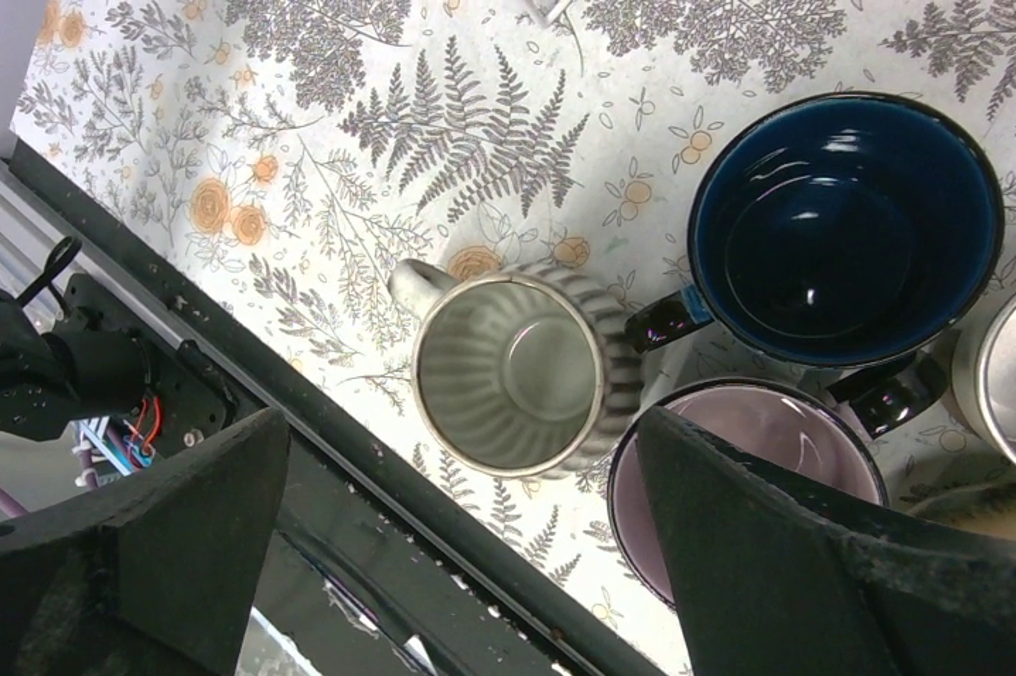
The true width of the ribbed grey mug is 9.9 cm.
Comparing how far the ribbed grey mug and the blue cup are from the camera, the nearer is the blue cup.
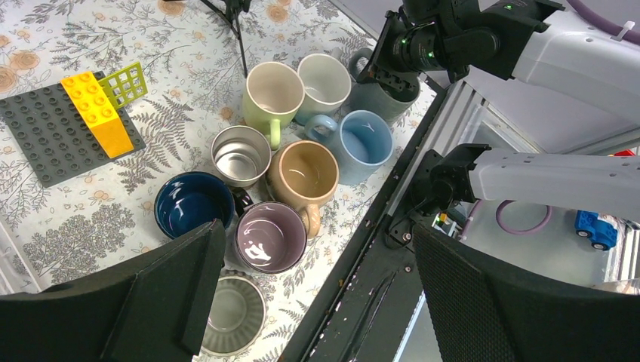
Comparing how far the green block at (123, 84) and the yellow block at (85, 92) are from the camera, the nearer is the yellow block.
